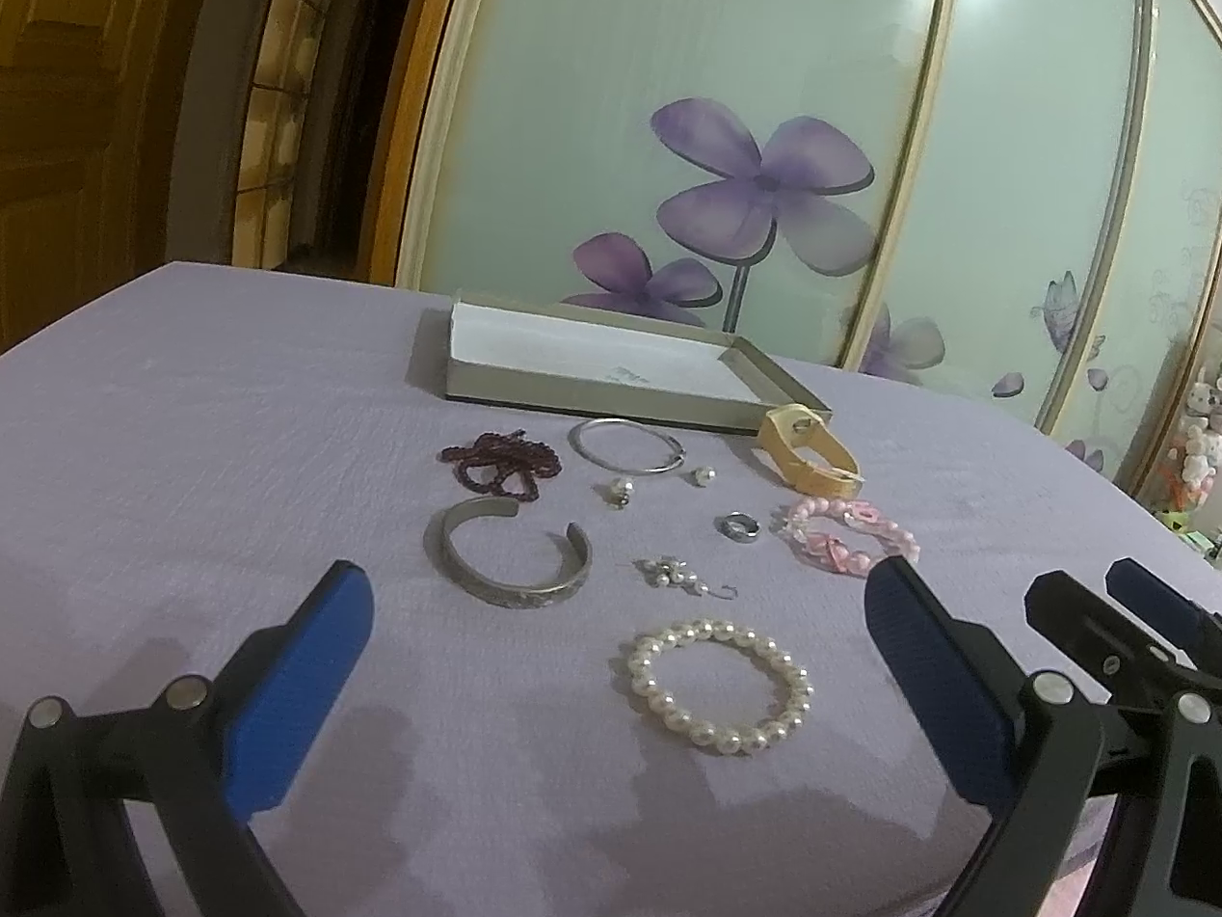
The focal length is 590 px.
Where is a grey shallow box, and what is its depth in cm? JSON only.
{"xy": [525, 344], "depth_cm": 50.6}
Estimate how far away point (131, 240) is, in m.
1.236
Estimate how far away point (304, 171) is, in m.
3.096
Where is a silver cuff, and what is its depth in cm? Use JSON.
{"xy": [509, 597], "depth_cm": 22.6}
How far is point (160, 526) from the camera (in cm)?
19.2
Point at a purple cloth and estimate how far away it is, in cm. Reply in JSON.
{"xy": [140, 488], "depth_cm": 20.7}
